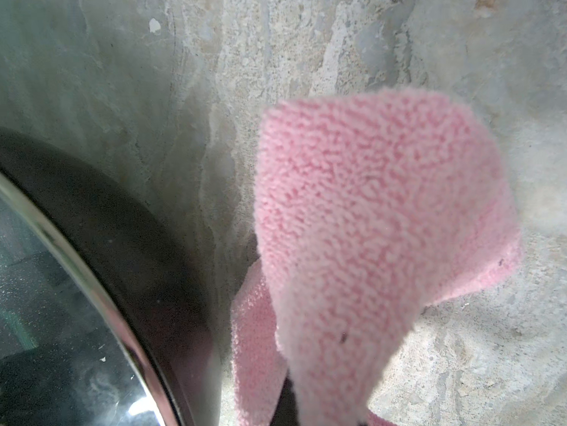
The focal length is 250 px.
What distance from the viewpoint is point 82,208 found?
0.112 m

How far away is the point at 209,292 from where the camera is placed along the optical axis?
0.205 m

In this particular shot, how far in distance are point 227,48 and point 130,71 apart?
7.3cm

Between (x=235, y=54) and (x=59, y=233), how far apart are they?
115 millimetres

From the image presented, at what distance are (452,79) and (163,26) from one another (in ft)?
0.545

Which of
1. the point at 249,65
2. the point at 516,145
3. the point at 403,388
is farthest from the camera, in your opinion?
the point at 403,388

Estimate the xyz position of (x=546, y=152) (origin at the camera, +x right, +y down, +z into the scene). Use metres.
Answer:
(0.127, -0.027, 0.107)

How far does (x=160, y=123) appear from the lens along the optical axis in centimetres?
17.7

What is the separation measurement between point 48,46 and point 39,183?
15.3 centimetres

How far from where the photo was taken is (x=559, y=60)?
9.6 cm

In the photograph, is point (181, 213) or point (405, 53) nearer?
point (405, 53)

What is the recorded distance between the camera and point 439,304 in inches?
5.70

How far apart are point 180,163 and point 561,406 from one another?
0.913ft

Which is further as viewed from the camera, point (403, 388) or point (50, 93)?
point (50, 93)

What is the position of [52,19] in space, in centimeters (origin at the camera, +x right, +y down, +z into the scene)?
(-15.5, -12.3, 18.8)

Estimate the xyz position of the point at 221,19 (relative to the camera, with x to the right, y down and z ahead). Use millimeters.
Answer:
(-34, -101, 144)

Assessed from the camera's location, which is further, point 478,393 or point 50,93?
point 50,93

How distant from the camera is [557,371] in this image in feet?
0.428

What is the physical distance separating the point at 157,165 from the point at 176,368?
124mm

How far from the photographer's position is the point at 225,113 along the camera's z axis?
0.520ft

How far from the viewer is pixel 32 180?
0.343ft

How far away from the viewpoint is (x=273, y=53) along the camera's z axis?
0.139 m

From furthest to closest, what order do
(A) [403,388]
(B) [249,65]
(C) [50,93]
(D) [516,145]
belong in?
(C) [50,93] → (A) [403,388] → (B) [249,65] → (D) [516,145]
